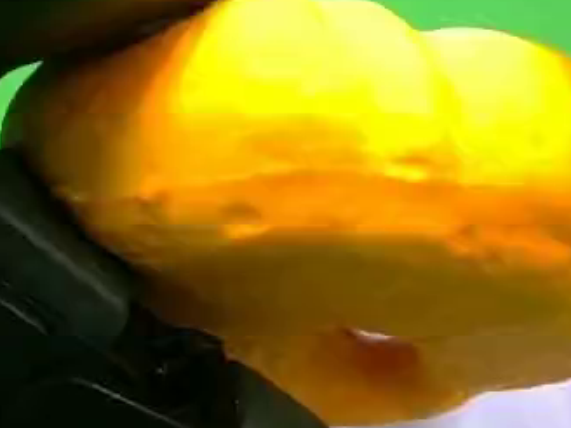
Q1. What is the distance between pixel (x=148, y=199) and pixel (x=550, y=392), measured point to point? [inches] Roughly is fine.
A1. 6 in or so.

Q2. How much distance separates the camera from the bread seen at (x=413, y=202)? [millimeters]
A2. Around 79 mm.

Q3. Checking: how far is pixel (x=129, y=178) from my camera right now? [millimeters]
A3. Roughly 78 mm.

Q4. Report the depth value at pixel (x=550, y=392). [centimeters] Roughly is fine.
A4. It's about 19 cm away.

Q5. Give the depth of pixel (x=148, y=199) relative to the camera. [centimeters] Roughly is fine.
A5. I'd say 8 cm.

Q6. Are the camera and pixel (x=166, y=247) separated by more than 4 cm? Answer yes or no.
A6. yes

